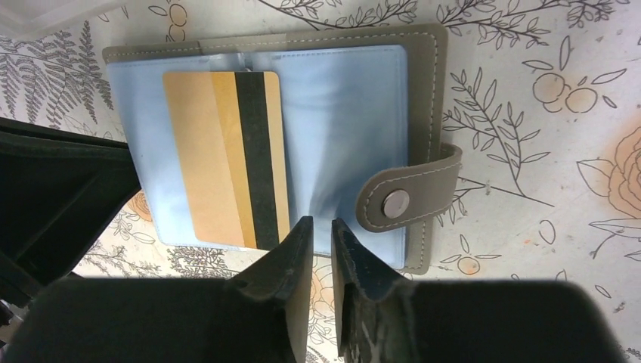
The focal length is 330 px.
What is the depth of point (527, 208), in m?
0.124
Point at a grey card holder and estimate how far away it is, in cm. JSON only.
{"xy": [406, 194], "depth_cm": 10.1}
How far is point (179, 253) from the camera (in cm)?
21.5
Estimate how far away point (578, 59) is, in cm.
10.0
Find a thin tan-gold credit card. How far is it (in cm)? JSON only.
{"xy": [223, 103], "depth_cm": 13.7}
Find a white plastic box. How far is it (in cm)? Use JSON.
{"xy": [32, 18], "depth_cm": 12.8}
